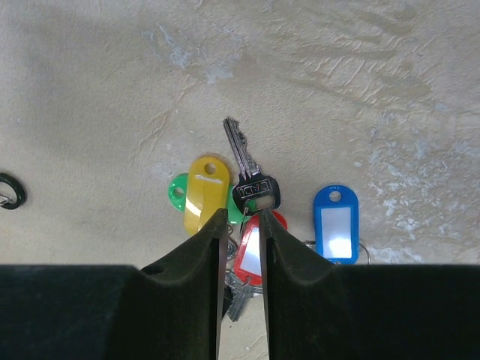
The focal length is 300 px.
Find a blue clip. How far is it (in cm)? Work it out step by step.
Pixel: (335, 204)
Edge pixels: (314, 224), (358, 224)
Apparent span = 358 - 314 = 44 px
True span ≈ 2.2 cm
Distance = focal length × true span / apparent span = 300 × 2.2 / 44 = 15.0 cm
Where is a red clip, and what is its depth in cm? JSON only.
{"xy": [247, 266], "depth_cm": 17.1}
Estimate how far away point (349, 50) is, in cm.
12.2
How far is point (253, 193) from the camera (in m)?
0.15
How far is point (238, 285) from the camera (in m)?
0.18
